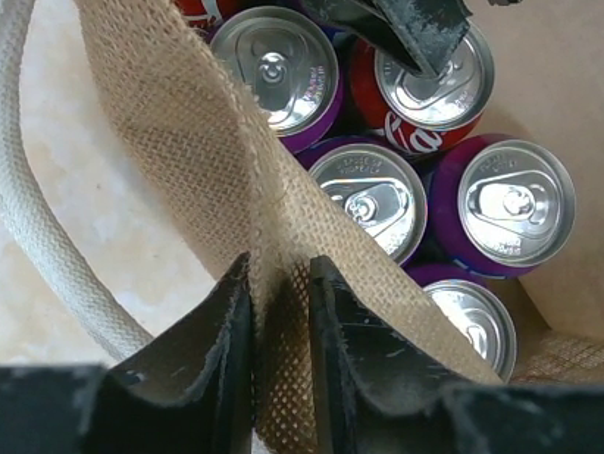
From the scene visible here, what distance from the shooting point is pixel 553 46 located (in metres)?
0.25

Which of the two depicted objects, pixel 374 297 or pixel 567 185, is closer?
pixel 374 297

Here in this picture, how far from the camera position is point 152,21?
0.429 ft

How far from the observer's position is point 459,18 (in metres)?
0.16

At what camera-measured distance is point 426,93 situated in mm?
237

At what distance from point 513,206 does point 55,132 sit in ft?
0.81

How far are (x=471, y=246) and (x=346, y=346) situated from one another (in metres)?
0.17

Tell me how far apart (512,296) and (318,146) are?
184 mm

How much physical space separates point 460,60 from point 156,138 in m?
0.15

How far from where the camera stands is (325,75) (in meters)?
0.23

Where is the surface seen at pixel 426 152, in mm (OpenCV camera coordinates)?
(55, -33, 254)

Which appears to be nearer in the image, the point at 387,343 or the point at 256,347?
the point at 387,343

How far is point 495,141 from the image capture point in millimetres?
244

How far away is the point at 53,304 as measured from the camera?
1.035 ft

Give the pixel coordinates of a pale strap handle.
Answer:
(11, 138)

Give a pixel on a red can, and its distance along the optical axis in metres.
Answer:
[451,91], 0.240 metres

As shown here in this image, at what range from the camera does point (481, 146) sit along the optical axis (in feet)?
0.80

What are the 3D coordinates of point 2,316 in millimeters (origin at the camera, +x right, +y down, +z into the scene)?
(-165, 49, 311)

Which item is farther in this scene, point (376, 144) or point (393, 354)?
point (376, 144)
